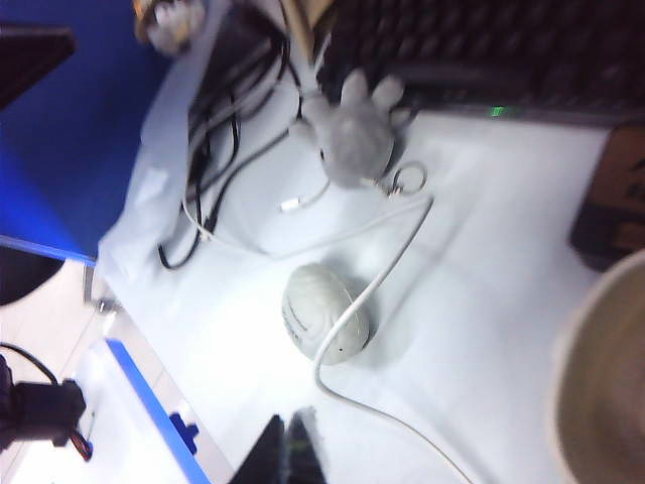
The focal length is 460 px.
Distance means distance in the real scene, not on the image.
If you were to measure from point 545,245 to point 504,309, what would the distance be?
44mm

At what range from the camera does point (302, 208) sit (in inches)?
15.57

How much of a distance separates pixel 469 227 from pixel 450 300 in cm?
4.9

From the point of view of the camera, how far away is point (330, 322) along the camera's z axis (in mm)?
288

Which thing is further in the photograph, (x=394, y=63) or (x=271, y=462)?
(x=394, y=63)

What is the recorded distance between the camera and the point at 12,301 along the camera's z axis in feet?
4.885

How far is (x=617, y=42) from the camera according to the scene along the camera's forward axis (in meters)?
0.236

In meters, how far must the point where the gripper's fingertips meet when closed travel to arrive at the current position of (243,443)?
0.298

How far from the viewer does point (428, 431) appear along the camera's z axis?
27.7cm

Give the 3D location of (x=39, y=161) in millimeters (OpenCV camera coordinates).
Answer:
(-310, -85, 495)

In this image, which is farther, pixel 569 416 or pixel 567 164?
pixel 567 164

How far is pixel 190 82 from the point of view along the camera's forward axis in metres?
0.457

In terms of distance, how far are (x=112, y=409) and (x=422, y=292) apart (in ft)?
1.194

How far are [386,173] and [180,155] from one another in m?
0.217

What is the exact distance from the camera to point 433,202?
0.320m

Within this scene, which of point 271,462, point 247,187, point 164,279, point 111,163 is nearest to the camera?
point 271,462

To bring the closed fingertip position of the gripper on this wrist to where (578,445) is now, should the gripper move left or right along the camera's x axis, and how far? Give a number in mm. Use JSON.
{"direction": "right", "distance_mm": 109}

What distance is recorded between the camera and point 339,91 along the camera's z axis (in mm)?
376

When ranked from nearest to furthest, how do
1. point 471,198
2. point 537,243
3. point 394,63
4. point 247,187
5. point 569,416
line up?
point 569,416, point 537,243, point 471,198, point 394,63, point 247,187

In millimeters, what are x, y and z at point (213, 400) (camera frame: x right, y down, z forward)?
(-99, 138, 396)

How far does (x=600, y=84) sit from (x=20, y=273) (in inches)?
63.97

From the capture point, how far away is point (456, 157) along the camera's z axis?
31.9 cm

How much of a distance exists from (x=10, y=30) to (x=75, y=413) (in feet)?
1.349

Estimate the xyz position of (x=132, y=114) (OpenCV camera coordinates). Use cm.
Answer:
(-22.7, -14.6, 53.4)

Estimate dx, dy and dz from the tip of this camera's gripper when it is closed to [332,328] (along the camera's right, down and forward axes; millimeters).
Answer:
(11, 15, 177)

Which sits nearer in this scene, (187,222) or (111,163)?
(187,222)

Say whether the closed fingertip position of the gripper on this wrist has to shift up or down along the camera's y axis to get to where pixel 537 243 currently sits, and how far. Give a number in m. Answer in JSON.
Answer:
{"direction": "up", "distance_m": 0.035}
